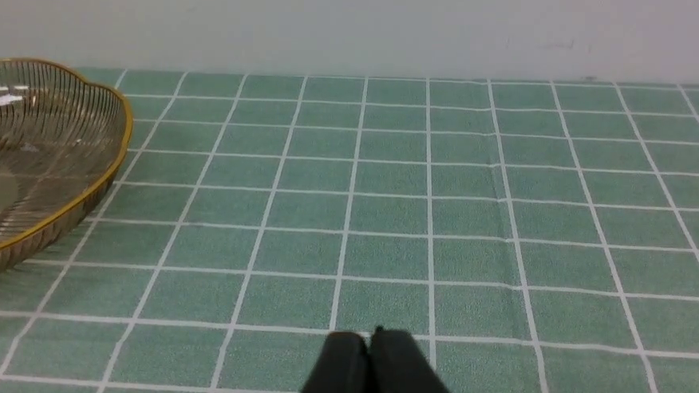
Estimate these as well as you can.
1. Tell me which of point (x=303, y=146) and point (x=194, y=361) is more distant from the lens. Use a full sentence.
Measured from the camera, the farther of point (x=303, y=146) and point (x=194, y=361) is point (x=303, y=146).
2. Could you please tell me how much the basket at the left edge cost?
I'm sorry, but the photo can't tell me its price.
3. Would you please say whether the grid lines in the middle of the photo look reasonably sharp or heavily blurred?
Reasonably sharp.
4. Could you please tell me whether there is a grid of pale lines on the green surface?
Yes, there is.
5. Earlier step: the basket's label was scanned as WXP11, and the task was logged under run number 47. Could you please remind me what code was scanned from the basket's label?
It was WXP11.
6. What is the distance between the camera and point (x=102, y=252)? Use a full sentence.
From the lens, point (x=102, y=252) is about 361 millimetres away.
